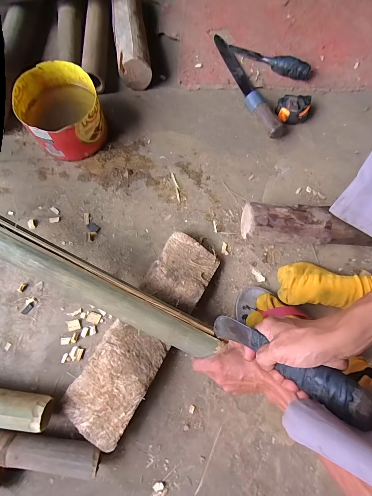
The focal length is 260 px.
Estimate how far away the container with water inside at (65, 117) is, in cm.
53.3
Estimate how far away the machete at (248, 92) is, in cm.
60.1
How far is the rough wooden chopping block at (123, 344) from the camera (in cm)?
45.5
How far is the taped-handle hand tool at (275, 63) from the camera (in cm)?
61.4
